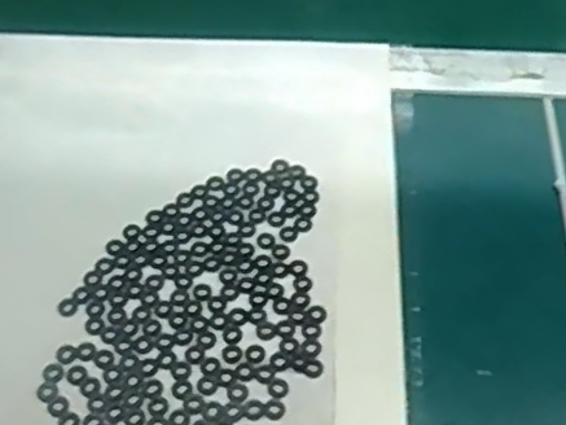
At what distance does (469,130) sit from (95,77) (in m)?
0.241

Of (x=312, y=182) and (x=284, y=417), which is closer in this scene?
(x=284, y=417)

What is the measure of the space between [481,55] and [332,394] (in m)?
0.264

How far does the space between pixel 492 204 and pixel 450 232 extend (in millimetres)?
34

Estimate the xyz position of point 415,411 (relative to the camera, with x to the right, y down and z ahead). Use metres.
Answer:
(0.065, 0.098, 0.381)

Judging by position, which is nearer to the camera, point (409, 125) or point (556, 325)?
point (556, 325)

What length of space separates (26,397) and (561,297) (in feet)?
0.929

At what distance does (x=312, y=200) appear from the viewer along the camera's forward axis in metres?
0.457

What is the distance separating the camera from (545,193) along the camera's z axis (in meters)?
0.460

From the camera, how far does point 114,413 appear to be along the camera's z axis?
37.6 centimetres

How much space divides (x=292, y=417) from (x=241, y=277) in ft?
0.275

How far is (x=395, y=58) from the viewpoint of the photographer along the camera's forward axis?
52.3 centimetres

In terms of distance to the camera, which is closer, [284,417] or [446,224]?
[284,417]

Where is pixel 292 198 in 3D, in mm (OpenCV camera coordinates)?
(5, -8, 456)

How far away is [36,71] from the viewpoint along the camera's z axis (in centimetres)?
50.8

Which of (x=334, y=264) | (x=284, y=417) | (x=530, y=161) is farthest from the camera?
(x=530, y=161)

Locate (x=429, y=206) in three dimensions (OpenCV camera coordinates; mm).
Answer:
(84, -3, 453)

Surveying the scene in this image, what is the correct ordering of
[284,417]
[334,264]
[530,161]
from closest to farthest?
[284,417] → [334,264] → [530,161]

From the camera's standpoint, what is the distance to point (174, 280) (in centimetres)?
42.2

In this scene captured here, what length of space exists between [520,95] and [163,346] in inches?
10.99

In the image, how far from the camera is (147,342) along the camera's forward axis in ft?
1.314

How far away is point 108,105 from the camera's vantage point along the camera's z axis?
502 millimetres

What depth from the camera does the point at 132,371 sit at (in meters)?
0.391
